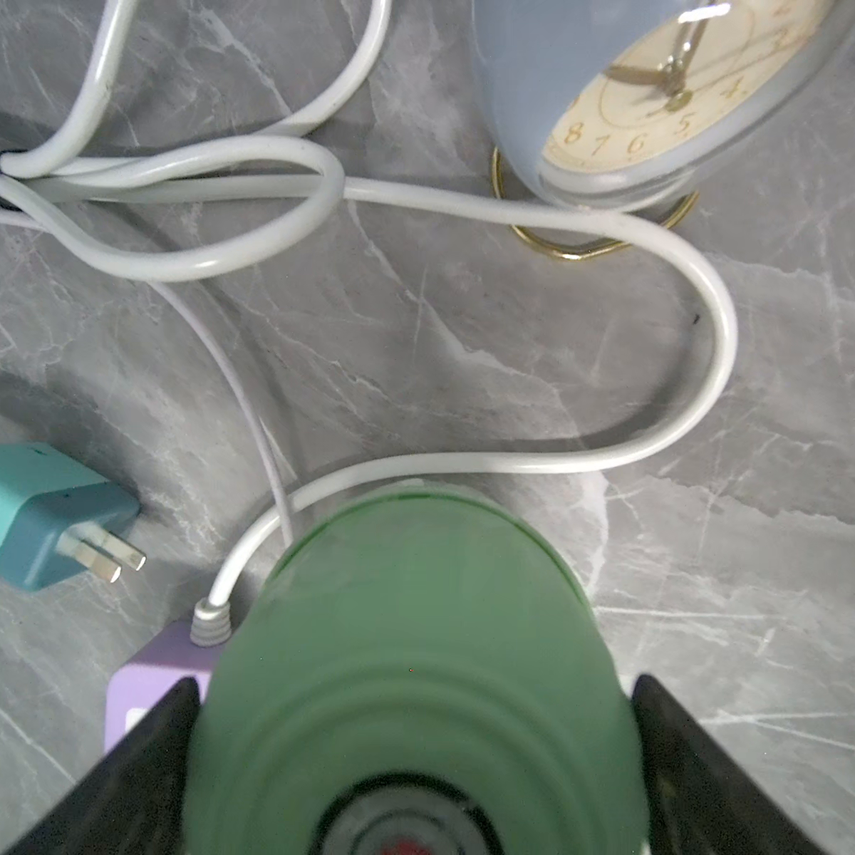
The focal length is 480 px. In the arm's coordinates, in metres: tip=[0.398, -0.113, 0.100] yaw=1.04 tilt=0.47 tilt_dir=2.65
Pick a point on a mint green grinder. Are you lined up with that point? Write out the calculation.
Mint green grinder: at (417, 719)
Going straight down, the gripper lands at: (426, 701)
Error right in the image ≈ -0.001 m
Error up in the image ≈ 0.013 m (measured parallel to the ground, though from here the point appears below the landing spot)
Image right, in the arm's axes = (cos(yaw), sin(yaw)) = (cos(1.04), sin(1.04)) = (0.506, 0.862)
Image up, in the arm's axes = (-sin(yaw), cos(yaw)) = (-0.862, 0.506)
Move = error right · image right + error up · image up = -0.001 · (0.506, 0.862) + 0.013 · (-0.862, 0.506) = (-0.012, 0.006) m
New position = tip + move = (0.398, -0.113) + (-0.012, 0.006) = (0.386, -0.107) m
Distance to move = √((-0.012)² + 0.006²) = 0.013 m
Lined up (within 0.02 m)? 0.013 < 0.02, so yes
